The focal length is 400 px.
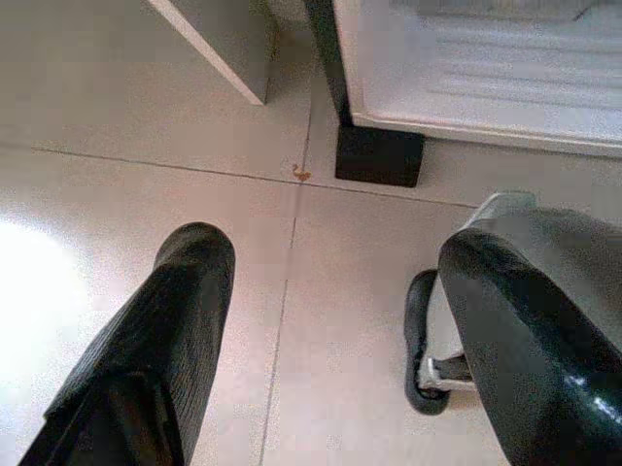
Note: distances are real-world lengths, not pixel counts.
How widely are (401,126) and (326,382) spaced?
352 millimetres

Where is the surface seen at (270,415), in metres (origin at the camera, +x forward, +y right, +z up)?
(0.551, -0.061, -0.260)

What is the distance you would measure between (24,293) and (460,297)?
0.697m

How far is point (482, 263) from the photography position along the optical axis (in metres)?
0.082

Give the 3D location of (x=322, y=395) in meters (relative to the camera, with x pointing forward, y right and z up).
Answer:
(0.543, 0.011, -0.229)

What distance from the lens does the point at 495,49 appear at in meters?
0.414

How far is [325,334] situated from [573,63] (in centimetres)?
42.7

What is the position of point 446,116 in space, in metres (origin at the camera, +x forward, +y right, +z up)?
(0.424, 0.143, 0.123)

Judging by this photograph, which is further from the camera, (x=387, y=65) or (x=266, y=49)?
(x=266, y=49)

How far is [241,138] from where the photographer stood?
55.4cm

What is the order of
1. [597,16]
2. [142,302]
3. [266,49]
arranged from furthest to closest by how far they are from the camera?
[266,49] → [597,16] → [142,302]

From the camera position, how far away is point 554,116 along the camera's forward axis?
16.02 inches

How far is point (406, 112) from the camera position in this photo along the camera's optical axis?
431 mm

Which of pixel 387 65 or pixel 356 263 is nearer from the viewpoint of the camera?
pixel 387 65

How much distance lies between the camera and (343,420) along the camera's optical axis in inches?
21.21

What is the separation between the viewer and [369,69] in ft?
1.255

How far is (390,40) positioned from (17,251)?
609 mm

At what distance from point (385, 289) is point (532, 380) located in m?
0.475

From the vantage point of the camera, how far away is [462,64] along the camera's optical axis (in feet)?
1.377

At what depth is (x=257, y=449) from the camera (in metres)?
0.555

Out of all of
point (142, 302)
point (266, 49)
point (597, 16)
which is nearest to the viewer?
point (142, 302)

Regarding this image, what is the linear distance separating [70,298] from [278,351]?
32.4cm

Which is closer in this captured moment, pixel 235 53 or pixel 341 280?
pixel 235 53
